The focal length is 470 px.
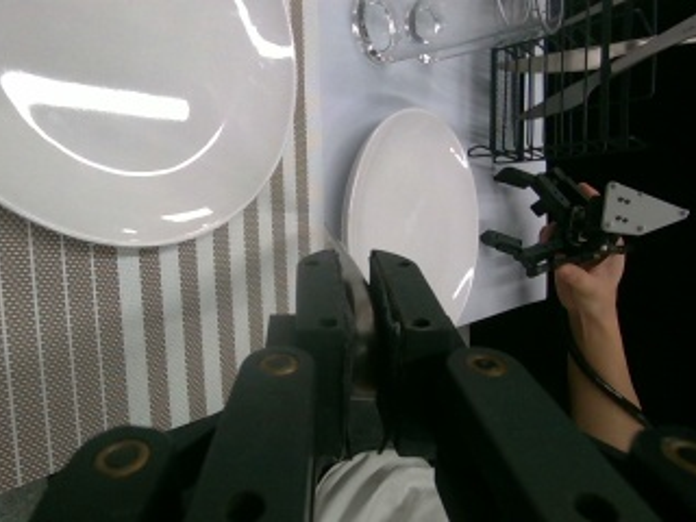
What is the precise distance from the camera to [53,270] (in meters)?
0.197

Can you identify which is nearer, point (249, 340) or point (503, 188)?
point (249, 340)

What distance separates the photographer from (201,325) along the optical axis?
0.856 ft

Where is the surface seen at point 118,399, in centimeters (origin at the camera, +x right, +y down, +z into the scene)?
(-11.4, 6.8, 22.3)

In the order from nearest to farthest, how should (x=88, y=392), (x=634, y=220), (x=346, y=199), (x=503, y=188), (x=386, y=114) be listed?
(x=88, y=392) → (x=346, y=199) → (x=386, y=114) → (x=634, y=220) → (x=503, y=188)

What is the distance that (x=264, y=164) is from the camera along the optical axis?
0.270 meters

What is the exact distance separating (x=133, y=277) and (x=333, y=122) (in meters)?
0.186

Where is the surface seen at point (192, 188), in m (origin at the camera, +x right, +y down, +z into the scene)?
(-0.082, -0.038, 0.242)

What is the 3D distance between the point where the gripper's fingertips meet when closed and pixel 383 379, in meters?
0.030

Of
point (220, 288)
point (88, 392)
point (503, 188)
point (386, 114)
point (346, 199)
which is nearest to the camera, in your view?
point (88, 392)

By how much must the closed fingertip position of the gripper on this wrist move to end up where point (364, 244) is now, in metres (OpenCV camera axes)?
(0.012, -0.020, 0.246)

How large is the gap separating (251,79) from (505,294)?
1.464 feet

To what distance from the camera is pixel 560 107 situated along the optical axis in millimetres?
463

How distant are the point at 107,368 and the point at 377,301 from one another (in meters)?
0.177

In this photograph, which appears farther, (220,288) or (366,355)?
(220,288)

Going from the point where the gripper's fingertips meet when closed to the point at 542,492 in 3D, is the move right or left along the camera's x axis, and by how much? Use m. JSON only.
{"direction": "right", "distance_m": 0.020}

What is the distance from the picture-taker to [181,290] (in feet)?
0.819

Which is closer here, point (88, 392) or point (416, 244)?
point (88, 392)

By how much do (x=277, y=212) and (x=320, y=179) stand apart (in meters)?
0.049

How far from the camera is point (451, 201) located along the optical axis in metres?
0.460

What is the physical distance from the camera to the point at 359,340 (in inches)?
3.63

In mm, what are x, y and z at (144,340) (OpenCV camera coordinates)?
(-104, 41, 233)

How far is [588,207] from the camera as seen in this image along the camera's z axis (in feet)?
1.735

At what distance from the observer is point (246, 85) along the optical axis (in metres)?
0.272

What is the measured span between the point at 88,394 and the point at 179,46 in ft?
0.596

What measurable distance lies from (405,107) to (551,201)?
0.799ft

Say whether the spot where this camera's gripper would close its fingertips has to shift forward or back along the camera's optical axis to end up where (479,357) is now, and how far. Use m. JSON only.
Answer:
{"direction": "back", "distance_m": 0.039}
